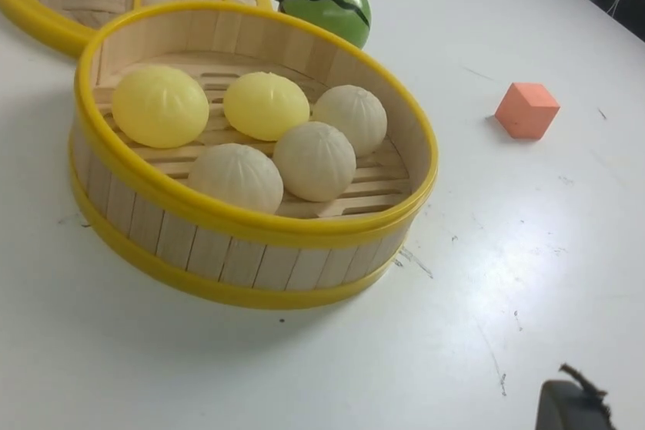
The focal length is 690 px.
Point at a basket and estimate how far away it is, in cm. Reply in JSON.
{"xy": [297, 258], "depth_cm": 37.0}
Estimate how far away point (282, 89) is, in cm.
44.3
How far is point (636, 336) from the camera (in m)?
0.491
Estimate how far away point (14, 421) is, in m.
0.307
